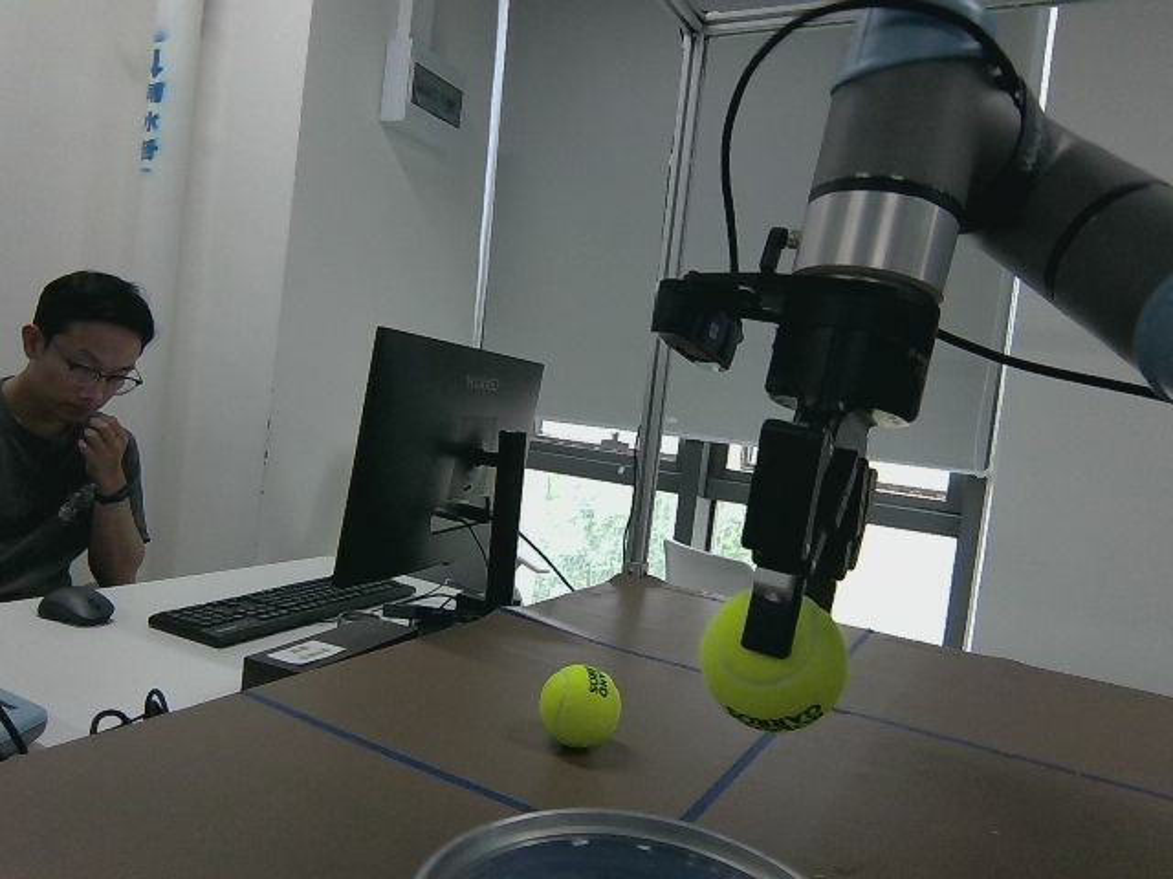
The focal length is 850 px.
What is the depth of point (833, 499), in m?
0.375
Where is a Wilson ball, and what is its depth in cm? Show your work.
Pixel: (580, 704)
Edge pixels: (580, 665), (580, 748)
Apparent size = 748 − 665 = 83 px
Real size ≈ 6.5 cm
Distance from the camera = focal length × real size / apparent size = 850 × 6.5 / 83 = 66.6 cm
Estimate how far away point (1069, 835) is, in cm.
65.8
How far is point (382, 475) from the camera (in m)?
1.041
